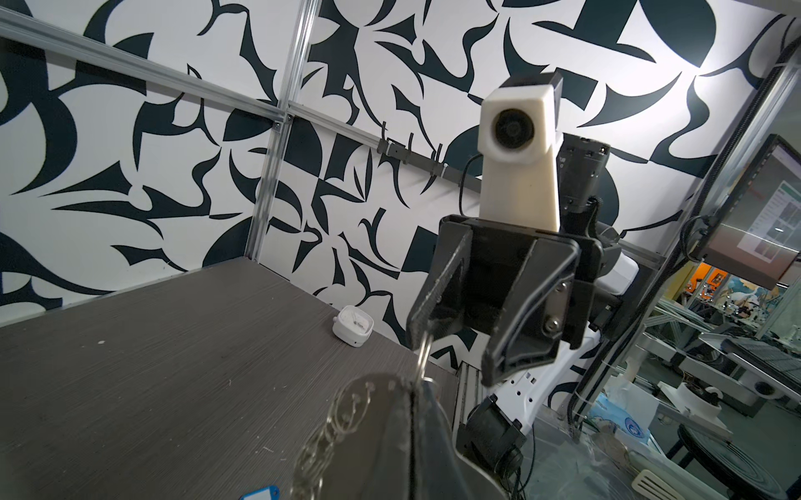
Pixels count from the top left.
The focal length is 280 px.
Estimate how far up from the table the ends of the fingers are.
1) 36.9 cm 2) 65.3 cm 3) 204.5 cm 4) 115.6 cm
1) 36.9 cm
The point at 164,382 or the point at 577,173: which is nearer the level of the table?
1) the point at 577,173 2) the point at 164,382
2) the point at 164,382
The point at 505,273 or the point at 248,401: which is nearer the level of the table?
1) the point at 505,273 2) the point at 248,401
2) the point at 248,401
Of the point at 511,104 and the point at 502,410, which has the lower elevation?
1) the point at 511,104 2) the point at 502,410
2) the point at 502,410
